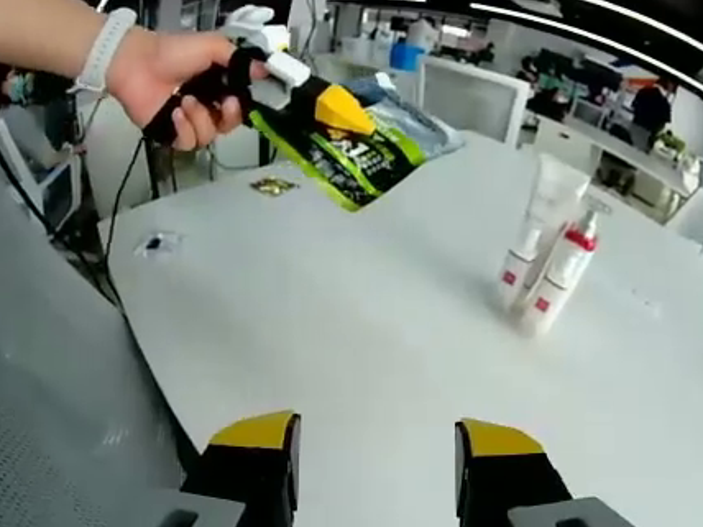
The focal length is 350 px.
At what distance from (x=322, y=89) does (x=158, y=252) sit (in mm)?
312

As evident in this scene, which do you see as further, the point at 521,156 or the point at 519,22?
the point at 519,22

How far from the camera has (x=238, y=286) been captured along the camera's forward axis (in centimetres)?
37.5

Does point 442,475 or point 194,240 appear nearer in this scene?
point 442,475

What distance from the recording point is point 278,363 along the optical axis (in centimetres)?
30.1

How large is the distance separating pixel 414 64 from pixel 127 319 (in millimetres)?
3113

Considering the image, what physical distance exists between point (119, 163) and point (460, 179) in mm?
1670

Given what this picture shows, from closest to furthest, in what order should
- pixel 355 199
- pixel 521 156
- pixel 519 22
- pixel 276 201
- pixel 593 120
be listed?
pixel 355 199, pixel 276 201, pixel 521 156, pixel 593 120, pixel 519 22

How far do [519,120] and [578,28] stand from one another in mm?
5107

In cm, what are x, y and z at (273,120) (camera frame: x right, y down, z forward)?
(-5.7, -10.3, 23.3)

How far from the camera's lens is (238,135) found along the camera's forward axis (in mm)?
2033

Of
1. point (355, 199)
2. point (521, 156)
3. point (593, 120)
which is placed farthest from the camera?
point (593, 120)

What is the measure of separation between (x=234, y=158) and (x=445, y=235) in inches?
76.41

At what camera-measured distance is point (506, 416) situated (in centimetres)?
27.1

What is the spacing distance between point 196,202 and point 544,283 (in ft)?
1.646

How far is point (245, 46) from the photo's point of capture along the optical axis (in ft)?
0.740

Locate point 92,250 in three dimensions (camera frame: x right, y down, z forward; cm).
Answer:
(-131.7, -6.3, 140.4)

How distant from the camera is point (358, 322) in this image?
0.352 metres

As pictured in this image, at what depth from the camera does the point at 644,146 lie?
2517 millimetres

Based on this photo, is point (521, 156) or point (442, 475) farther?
point (521, 156)

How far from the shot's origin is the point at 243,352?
30.6 centimetres

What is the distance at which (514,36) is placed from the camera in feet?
14.104

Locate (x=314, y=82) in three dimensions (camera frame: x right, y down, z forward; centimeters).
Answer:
(-2.8, -13.1, 22.8)
